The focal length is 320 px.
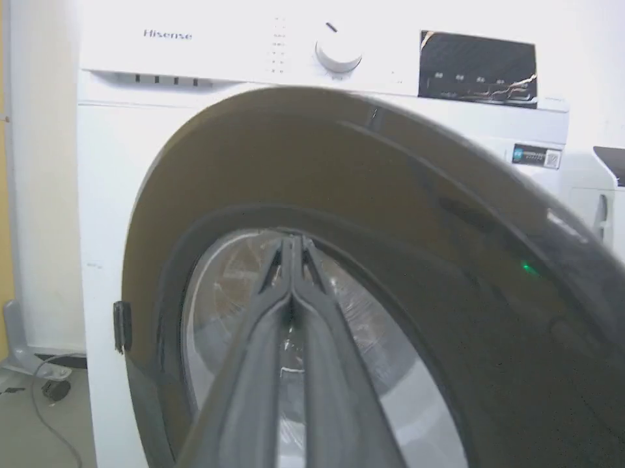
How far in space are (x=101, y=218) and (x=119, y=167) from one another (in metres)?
0.07

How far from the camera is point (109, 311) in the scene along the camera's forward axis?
0.40 metres

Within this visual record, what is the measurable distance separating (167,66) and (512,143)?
1.477 ft

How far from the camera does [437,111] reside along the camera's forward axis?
0.40m

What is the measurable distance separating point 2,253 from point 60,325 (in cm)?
26.7

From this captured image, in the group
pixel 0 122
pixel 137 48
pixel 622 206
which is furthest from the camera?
pixel 0 122

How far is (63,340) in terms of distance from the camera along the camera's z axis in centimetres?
93.5

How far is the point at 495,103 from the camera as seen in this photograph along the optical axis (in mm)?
402

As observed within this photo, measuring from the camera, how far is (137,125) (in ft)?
1.24

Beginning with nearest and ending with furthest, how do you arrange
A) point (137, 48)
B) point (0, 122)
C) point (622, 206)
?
point (137, 48)
point (622, 206)
point (0, 122)

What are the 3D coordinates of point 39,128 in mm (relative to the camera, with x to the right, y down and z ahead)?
(-747, -289, 801)

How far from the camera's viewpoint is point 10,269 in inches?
33.16

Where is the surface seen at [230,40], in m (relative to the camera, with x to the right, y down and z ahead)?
(-0.104, -0.244, 0.384)

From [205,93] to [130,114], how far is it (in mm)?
97

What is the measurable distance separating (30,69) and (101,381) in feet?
2.87

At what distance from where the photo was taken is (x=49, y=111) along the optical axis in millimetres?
797

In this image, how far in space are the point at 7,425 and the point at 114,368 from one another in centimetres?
68.1

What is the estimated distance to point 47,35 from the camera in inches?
29.77

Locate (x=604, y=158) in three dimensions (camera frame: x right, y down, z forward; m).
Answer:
(0.575, -0.149, 0.618)

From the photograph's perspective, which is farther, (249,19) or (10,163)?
(10,163)

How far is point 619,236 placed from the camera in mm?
605
